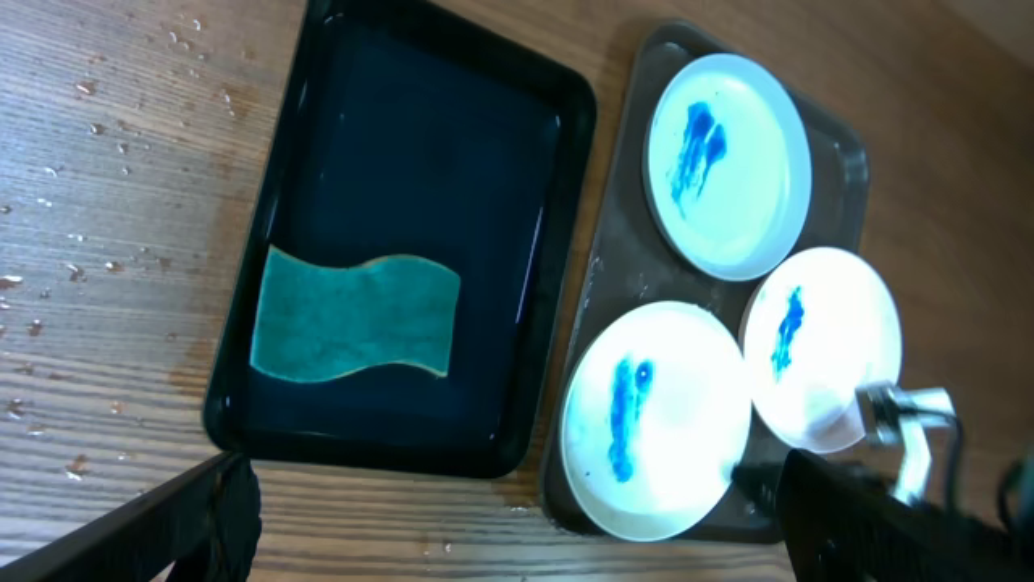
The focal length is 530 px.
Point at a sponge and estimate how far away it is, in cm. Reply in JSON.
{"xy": [357, 316], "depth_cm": 29.7}
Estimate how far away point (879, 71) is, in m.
0.55
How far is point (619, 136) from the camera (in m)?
0.40
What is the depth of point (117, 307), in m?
0.27
